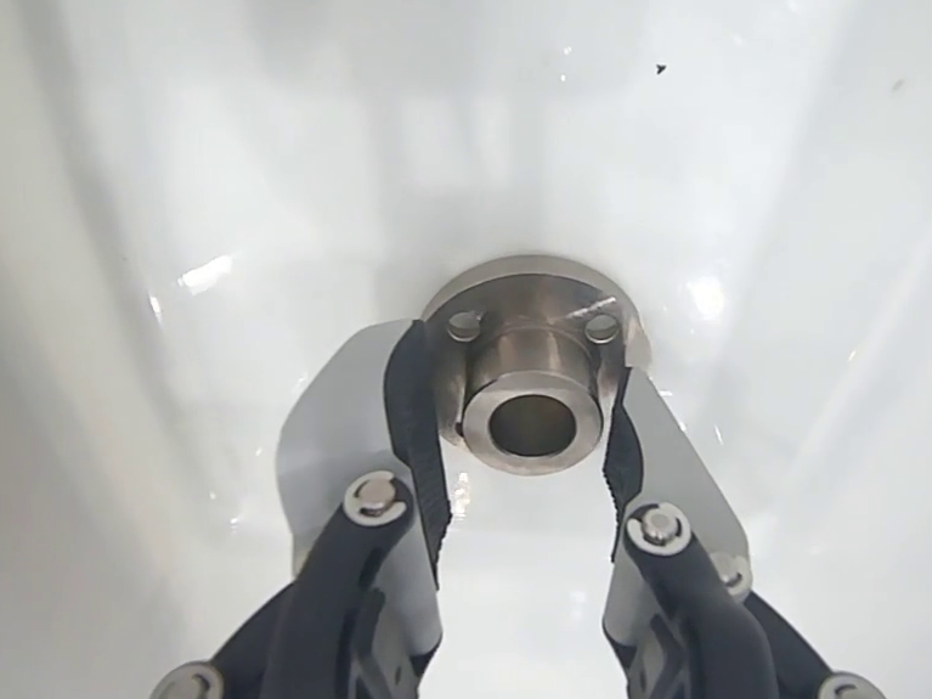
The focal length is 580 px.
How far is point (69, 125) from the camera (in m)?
0.104
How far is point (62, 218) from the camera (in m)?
0.114
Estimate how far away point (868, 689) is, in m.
0.072
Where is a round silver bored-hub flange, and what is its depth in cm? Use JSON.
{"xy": [534, 339], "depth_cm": 12.2}
